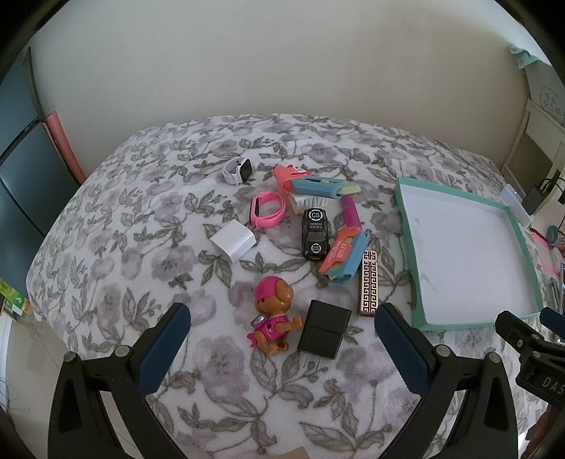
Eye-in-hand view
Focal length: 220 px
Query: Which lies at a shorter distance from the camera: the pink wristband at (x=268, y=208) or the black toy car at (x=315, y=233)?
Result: black toy car
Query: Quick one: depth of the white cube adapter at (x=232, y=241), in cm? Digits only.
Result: 25.6
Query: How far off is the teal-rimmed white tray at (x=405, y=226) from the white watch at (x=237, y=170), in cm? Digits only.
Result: 26.9
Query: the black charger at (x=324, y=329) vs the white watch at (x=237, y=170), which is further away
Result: white watch
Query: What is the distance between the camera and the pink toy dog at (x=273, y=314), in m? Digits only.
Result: 0.207
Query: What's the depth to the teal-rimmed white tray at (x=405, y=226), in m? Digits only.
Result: 0.256
